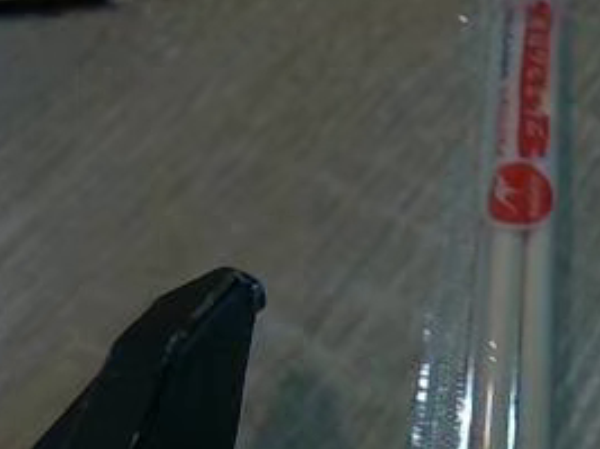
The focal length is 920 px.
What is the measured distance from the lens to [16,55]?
0.515 feet

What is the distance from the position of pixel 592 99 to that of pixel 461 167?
0.026 meters

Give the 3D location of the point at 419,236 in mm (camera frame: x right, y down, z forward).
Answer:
(18, 2, 133)

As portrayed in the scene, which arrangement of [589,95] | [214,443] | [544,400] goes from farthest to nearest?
1. [589,95]
2. [544,400]
3. [214,443]

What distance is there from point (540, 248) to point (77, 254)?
0.215 feet

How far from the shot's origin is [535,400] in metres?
0.119

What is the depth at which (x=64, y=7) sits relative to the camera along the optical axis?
0.533 ft

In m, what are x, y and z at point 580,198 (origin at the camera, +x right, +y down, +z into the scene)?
(0.043, -0.004, 0.135)

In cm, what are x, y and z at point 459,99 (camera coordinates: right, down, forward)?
(2.6, -2.0, 14.6)

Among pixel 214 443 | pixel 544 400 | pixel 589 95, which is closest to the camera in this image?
pixel 214 443

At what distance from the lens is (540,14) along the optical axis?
156 mm

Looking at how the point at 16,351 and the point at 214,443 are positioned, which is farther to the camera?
the point at 16,351

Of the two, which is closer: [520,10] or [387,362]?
[387,362]

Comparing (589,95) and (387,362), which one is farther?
(589,95)

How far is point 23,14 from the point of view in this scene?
0.162 metres

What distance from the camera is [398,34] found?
155 mm

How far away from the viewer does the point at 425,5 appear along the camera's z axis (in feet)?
0.519

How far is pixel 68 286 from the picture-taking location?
133 mm

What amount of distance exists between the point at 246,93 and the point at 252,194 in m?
0.020

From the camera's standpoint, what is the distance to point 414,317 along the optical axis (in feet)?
0.415

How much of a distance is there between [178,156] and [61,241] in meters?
0.021

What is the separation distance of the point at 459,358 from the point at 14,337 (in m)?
0.059

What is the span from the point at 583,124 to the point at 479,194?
0.022 metres
